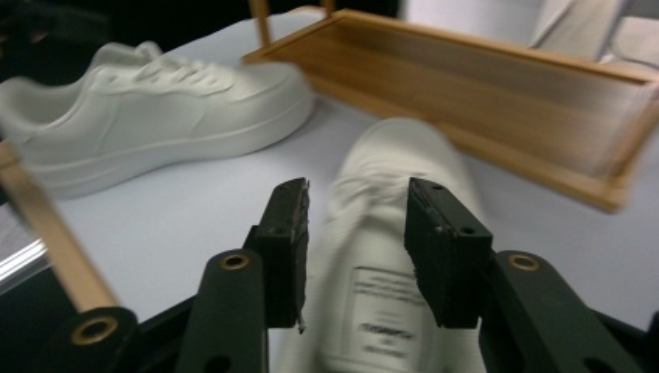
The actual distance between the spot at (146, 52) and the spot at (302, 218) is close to 30 centimetres.
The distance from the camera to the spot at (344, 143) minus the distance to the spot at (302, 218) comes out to 25 centimetres.
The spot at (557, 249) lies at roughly 24 centimetres from the camera.
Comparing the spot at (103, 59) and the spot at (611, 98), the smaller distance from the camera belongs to the spot at (103, 59).
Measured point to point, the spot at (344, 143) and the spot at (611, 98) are 28 centimetres apart.
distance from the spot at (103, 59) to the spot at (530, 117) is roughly 40 centimetres
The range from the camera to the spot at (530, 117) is 34 centimetres.
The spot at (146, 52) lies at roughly 30 centimetres from the camera.
